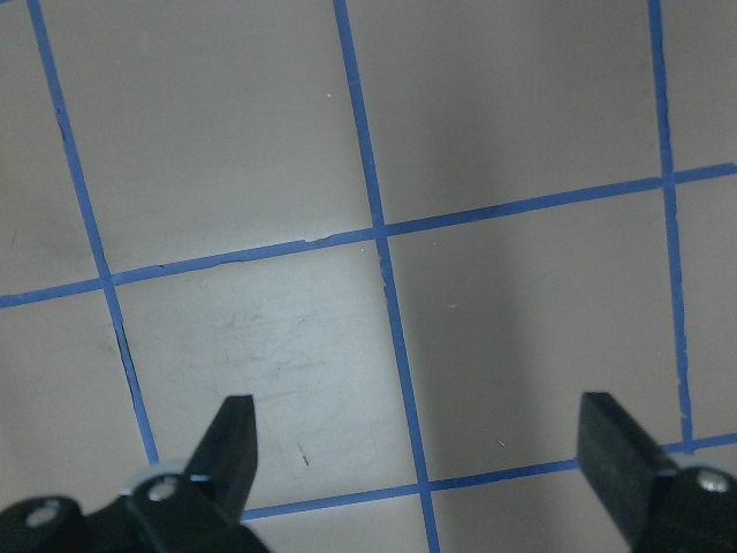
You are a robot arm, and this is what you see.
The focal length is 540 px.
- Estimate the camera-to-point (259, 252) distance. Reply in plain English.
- Looking through the camera, point (259, 252) is about 45.9 cm away.
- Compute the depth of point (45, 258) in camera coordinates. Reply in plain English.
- Relative to the camera, point (45, 258) sits at a depth of 46.3 cm.
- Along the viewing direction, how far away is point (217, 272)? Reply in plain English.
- The range from the camera to point (217, 272) is 46.3 cm.
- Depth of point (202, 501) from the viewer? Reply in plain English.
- Measured from the camera, point (202, 501) is 9.7 cm away.
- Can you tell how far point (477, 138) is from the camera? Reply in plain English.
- The range from the camera to point (477, 138) is 43.8 cm.
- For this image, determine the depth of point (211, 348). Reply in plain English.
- The camera is separated from point (211, 348) by 47.6 cm.
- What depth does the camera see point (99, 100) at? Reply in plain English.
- Point (99, 100) sits 43.8 cm from the camera.
